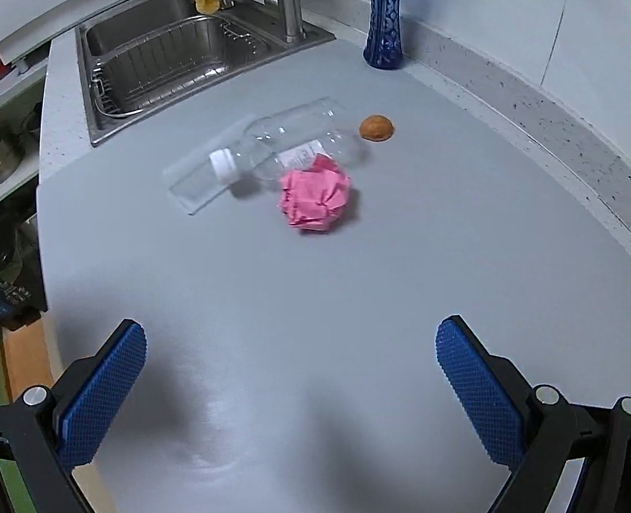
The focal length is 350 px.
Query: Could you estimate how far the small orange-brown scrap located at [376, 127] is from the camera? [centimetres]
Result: 33.8 centimetres
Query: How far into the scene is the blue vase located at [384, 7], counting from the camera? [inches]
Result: 13.5 inches
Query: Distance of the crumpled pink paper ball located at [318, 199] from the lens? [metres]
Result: 0.271 metres
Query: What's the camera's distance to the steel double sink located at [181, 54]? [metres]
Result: 0.633 metres
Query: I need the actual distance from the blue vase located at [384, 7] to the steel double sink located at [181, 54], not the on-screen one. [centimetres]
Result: 49.9 centimetres
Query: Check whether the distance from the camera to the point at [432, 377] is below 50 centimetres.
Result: yes
